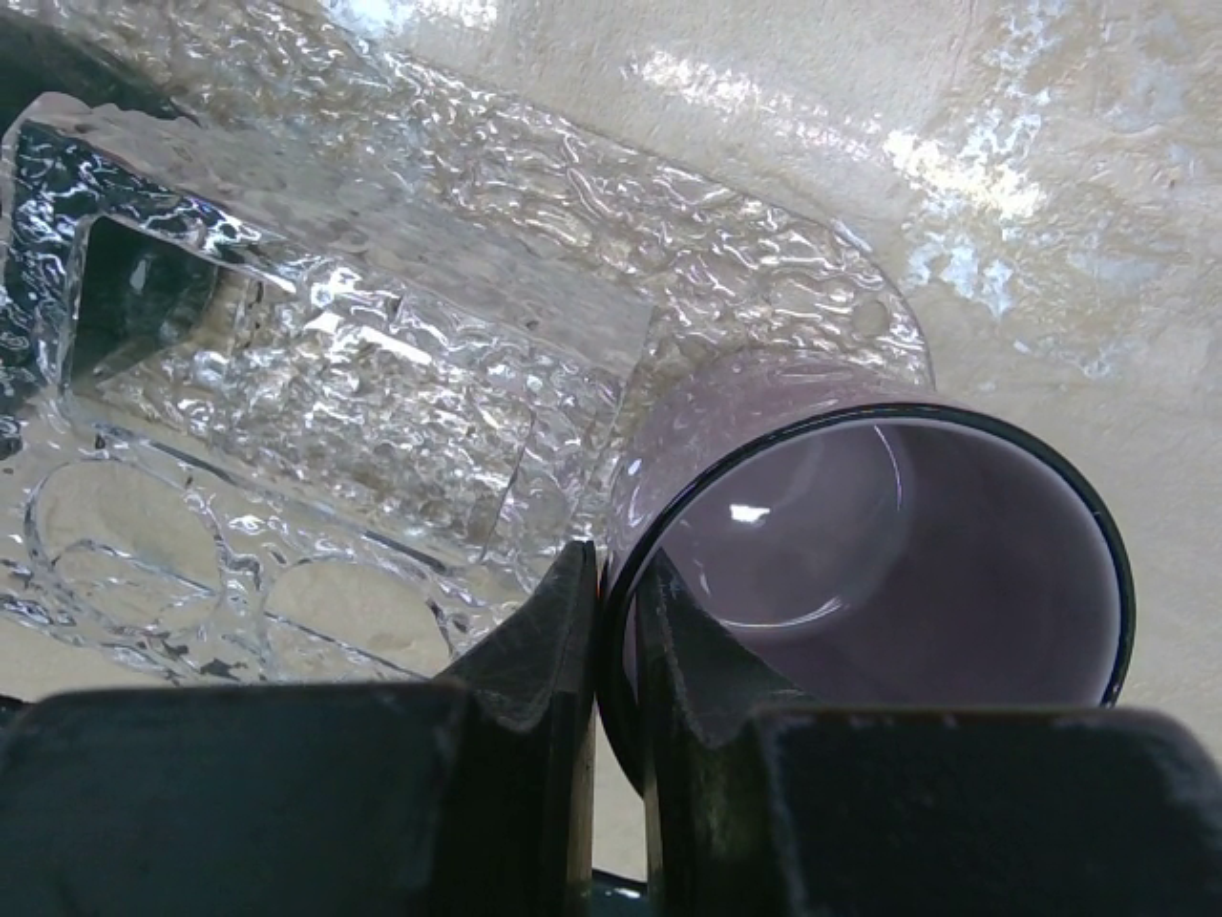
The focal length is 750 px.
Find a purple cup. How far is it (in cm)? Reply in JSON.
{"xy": [884, 539], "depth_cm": 19.4}
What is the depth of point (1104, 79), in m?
0.17
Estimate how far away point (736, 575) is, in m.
0.20
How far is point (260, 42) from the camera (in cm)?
18.2
